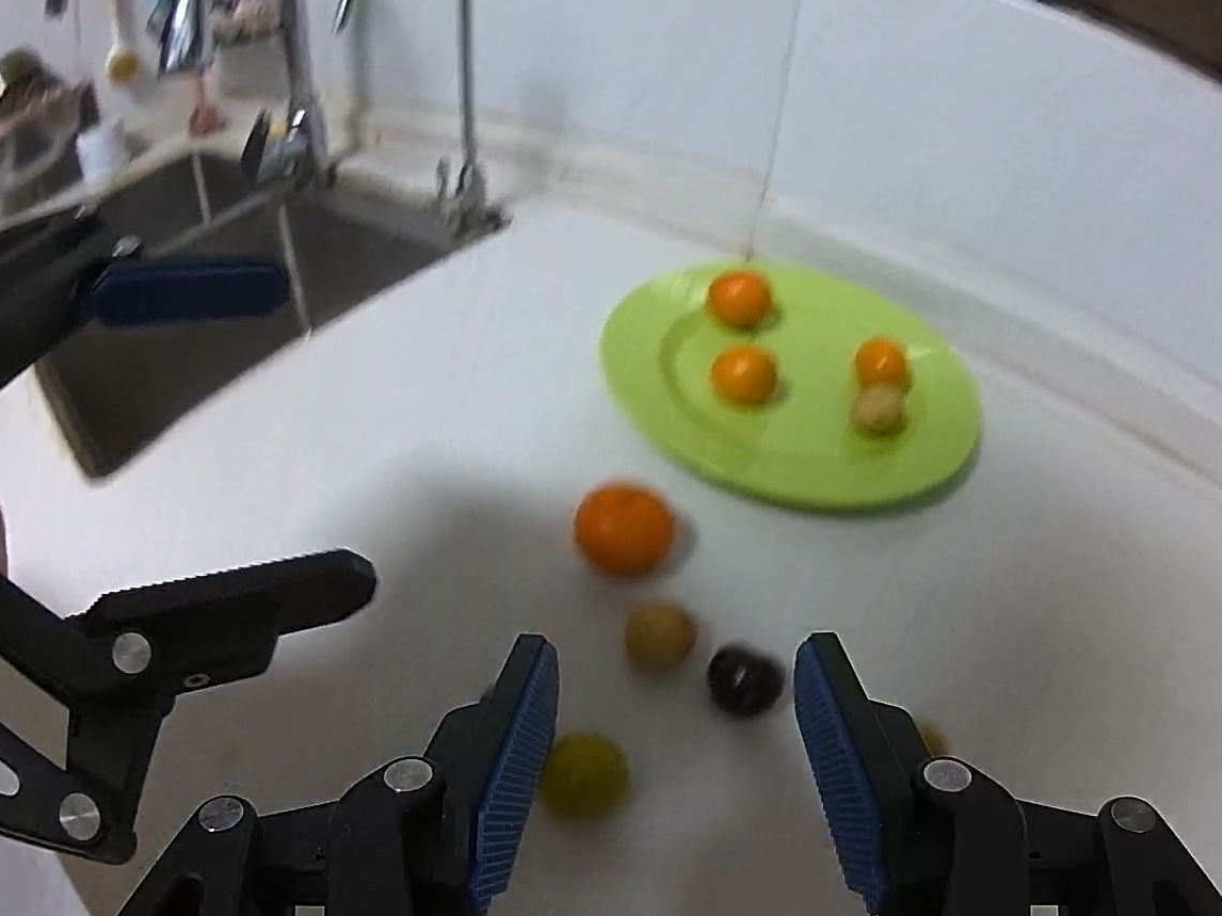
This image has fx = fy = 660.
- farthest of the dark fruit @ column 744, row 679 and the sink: the dark fruit
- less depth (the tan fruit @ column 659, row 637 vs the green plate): the tan fruit
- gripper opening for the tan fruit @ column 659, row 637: 2.7 centimeters
